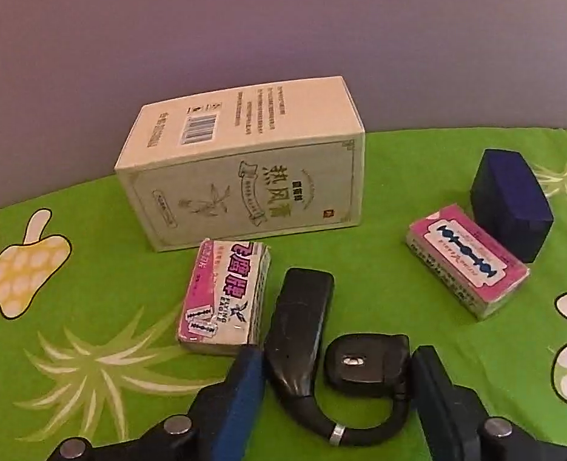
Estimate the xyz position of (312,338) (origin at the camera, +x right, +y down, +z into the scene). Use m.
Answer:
(0.009, 0.035, 0.117)

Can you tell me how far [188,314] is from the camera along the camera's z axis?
0.131m

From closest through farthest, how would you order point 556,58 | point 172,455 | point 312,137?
point 172,455 → point 312,137 → point 556,58

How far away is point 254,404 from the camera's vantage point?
0.337 ft

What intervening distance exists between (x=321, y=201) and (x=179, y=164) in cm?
5.9

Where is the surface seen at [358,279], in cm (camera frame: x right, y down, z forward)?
(3.0, 2.0, 14.5)

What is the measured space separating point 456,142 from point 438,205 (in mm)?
60

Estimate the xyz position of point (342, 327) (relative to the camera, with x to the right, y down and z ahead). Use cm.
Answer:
(2.1, 3.5, 13.2)

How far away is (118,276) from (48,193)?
110mm

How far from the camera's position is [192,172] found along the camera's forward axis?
0.450 ft

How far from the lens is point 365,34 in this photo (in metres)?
0.172

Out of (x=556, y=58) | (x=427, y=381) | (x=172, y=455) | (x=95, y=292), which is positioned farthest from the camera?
(x=556, y=58)

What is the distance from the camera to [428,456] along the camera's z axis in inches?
3.73

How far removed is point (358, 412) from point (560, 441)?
0.074m

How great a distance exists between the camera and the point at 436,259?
0.454 feet

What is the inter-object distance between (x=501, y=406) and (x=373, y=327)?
5.5 cm

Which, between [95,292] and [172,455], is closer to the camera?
[172,455]

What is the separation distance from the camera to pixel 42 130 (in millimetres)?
185

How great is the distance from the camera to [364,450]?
100 mm

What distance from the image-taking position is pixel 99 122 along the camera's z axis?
191 millimetres

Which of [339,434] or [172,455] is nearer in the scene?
[172,455]

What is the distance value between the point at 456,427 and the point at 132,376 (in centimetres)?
11.3

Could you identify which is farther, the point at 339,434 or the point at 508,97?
the point at 508,97
